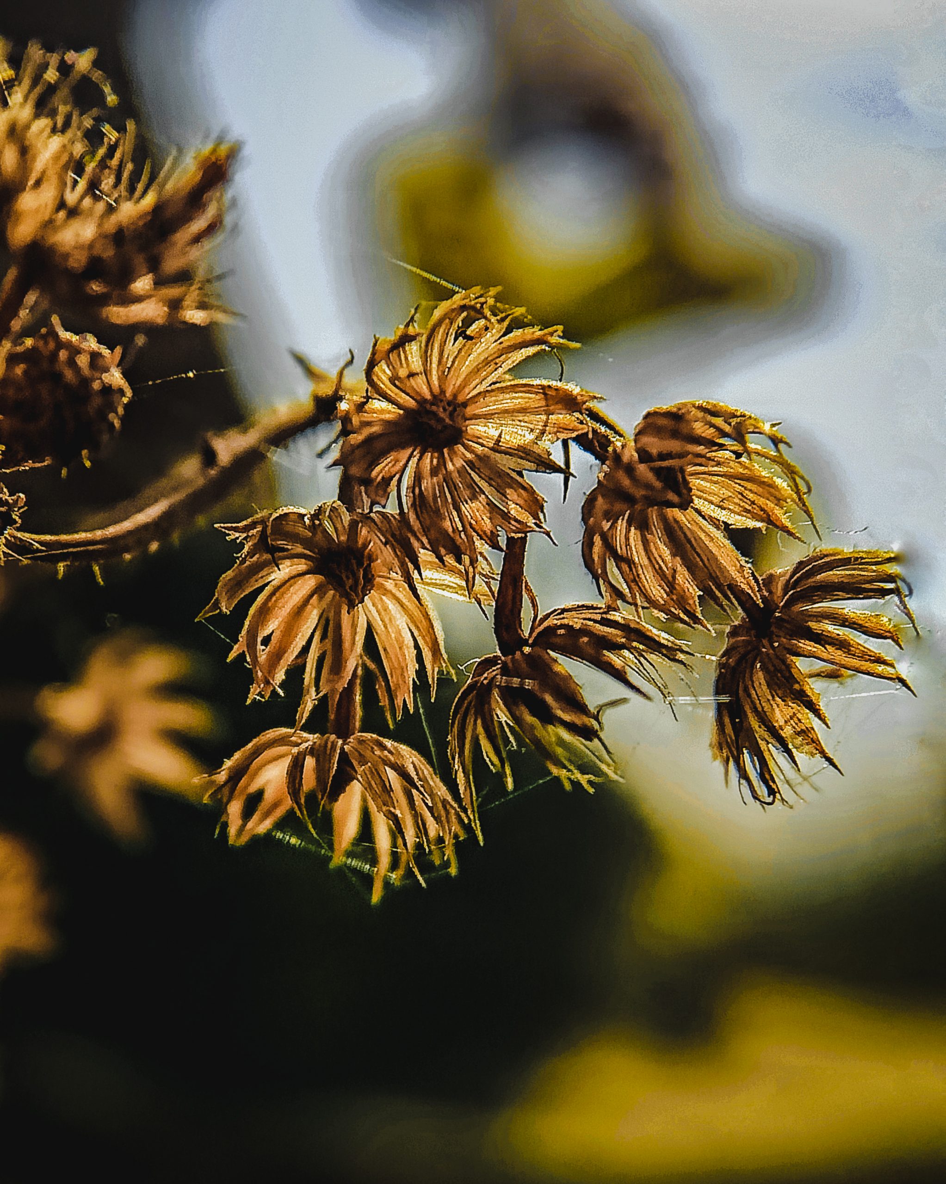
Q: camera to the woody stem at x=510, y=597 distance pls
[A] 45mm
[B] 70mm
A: [A]
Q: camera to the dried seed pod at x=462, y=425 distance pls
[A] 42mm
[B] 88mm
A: [A]
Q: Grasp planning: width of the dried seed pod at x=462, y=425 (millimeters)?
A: 13mm
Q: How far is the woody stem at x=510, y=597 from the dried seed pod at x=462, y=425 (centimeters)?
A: 1.0cm
